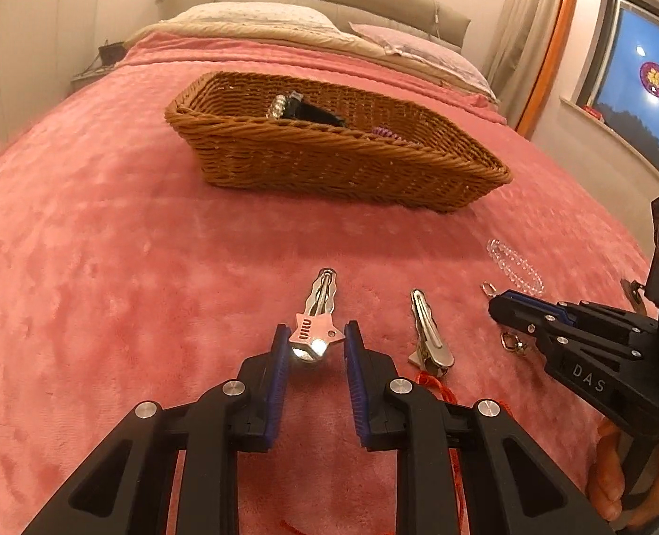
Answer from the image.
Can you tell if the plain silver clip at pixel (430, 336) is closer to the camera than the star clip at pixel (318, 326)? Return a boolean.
false
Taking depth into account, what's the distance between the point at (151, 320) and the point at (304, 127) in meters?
It's about 0.135 metres.
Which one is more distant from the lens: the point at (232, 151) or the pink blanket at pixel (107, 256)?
It's the point at (232, 151).
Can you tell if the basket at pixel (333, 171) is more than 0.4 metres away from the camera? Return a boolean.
false
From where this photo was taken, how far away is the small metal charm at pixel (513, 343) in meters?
Depth: 0.162 metres.
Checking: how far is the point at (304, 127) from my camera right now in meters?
I'd say 0.158 metres.
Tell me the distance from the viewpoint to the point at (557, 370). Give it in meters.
About 0.101 metres from the camera.
